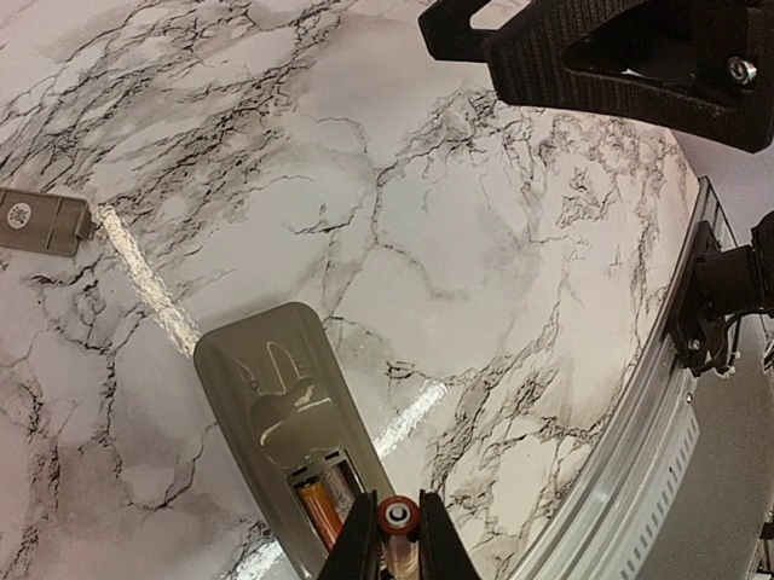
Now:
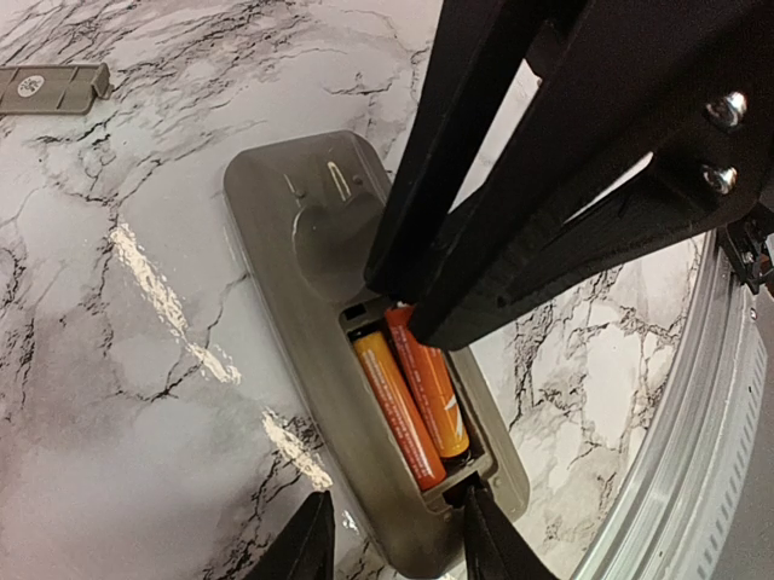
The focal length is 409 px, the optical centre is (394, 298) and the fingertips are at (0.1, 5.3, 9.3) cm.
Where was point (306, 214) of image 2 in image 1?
[259, 400]
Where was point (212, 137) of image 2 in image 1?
[187, 288]
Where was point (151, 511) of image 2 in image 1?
out of view
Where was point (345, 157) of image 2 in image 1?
[292, 340]
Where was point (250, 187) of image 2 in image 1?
[215, 371]
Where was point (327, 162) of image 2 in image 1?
[277, 346]
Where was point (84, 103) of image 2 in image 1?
[70, 246]
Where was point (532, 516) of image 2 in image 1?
out of view
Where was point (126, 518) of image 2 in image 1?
out of view
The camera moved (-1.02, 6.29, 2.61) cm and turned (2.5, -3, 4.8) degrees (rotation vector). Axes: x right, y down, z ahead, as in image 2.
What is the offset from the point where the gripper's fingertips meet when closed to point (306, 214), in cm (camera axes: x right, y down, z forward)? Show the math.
Same point in image 1: (259, 400)
Lens distortion: small
Without the rotation = (259, 400) rotated by (-2.5, 3, -4.8) degrees = (290, 428)
Shift in y = 428 - 214 = 214 px
Pixels from centre = 428 - 298 = 130 px
Depth = (focal length * move down - pixels from centre * move ahead) / shift = (409 * 6.29 - 130 * 2.61) / 214 = (2572.61 - 339.3) / 214 = 2233.31 / 214 = 10.4 cm
Right of the camera = (x - centre x) * depth / focal length = (306 - 394) * 10.4 / 409 = -2.2 cm
Down from the camera = (y - centre y) * depth / focal length = (214 - 298) * 10.4 / 409 = -2.1 cm
Offset = (right, down, depth) - fingertips = (-2.2, -2.1, 10.4) - (0.1, 5.3, 9.3) = (-2.3, -7.4, 1.1) cm
Between the fingers? no
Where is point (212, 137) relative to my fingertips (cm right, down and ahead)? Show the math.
Same point in image 1: (187, 288)
Lens distortion: too large to triangulate
Depth ≈ 12.0 cm
Right of the camera ≈ -6.1 cm
Down from the camera ≈ -5.4 cm
Offset = (right, down, depth) - fingertips = (-6.1, -5.4, 12.0) - (0.1, 5.3, 9.3) = (-6.2, -10.7, 2.7) cm
Between the fingers? no
